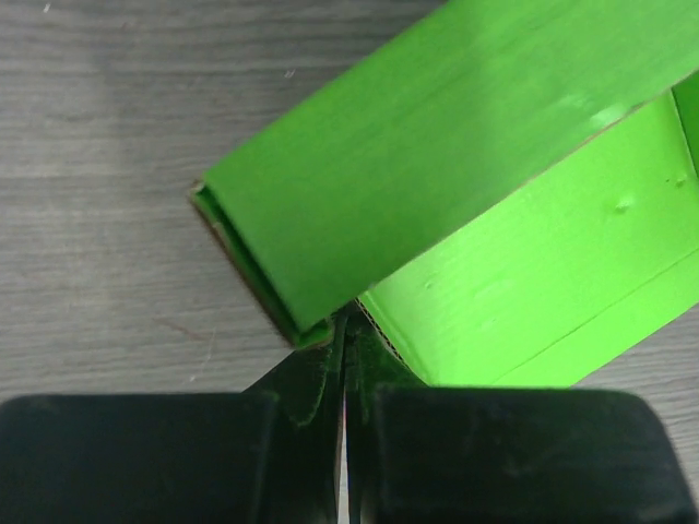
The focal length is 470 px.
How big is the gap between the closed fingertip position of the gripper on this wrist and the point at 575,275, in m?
0.081

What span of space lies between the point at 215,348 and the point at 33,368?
0.175 ft

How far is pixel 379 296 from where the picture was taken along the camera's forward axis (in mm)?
150

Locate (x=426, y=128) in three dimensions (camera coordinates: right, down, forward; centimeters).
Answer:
(1.4, -2.4, 8.6)

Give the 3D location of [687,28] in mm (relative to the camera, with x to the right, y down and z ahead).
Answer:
(63, -43, 87)

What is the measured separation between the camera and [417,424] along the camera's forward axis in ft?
0.106

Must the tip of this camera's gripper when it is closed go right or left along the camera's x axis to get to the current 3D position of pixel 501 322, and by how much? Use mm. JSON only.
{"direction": "right", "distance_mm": 54}

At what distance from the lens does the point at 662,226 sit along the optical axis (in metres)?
0.159

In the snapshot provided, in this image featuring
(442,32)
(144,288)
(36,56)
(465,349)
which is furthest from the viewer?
(465,349)

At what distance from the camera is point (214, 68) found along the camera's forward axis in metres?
0.122

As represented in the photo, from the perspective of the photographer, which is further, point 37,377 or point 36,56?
point 37,377

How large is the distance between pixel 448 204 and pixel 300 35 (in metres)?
0.066

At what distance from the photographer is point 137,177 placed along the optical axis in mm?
127

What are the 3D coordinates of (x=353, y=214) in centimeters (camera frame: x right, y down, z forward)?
(0.1, -0.9, 8.8)

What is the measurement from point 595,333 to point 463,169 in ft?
0.374

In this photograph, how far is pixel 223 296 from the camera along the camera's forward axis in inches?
5.62

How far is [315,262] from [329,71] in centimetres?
6.3

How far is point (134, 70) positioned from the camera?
11.9cm

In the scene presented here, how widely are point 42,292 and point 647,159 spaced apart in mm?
187

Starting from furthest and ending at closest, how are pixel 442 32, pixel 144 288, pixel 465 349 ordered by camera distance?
pixel 465 349
pixel 144 288
pixel 442 32

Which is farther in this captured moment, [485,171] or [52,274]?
[52,274]

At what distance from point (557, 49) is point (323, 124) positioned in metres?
0.045

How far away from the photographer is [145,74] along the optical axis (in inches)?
4.70

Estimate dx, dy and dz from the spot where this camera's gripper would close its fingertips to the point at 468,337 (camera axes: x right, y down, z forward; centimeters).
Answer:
(4.3, 0.7, 1.2)

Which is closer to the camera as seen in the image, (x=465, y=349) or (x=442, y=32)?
(x=442, y=32)

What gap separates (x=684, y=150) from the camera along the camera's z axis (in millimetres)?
150

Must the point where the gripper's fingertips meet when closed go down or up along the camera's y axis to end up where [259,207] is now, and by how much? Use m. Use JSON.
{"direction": "up", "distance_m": 0.029}
